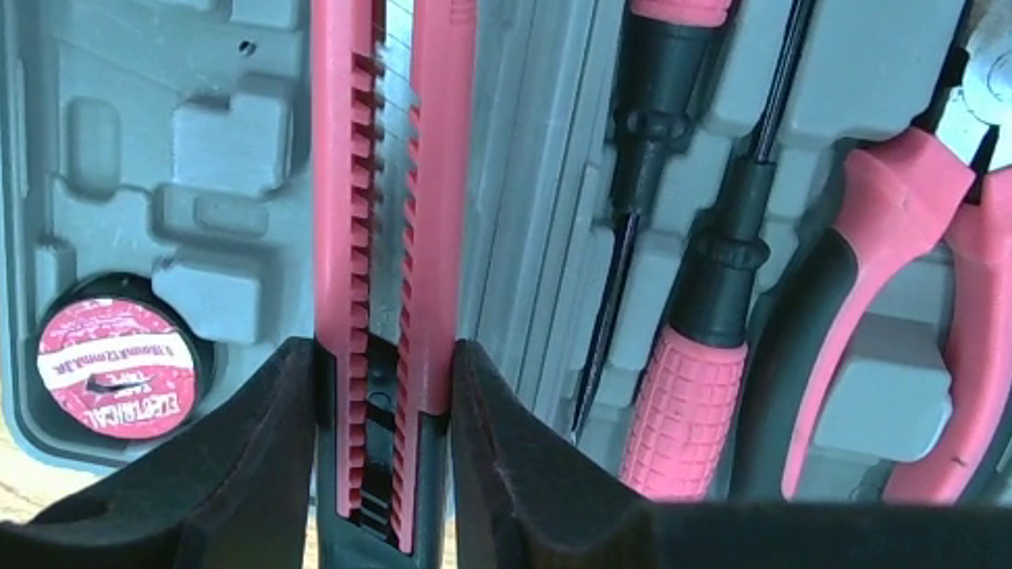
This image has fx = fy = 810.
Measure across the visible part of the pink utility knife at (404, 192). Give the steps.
Actual span ≈ 2.2 cm
Endpoints: (316, 190), (464, 194)
Span in pixels = √((464 - 316)² + (194 - 190)²) = 148 px
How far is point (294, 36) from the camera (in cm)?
18.0
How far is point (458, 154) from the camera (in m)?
0.118
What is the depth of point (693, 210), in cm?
18.2
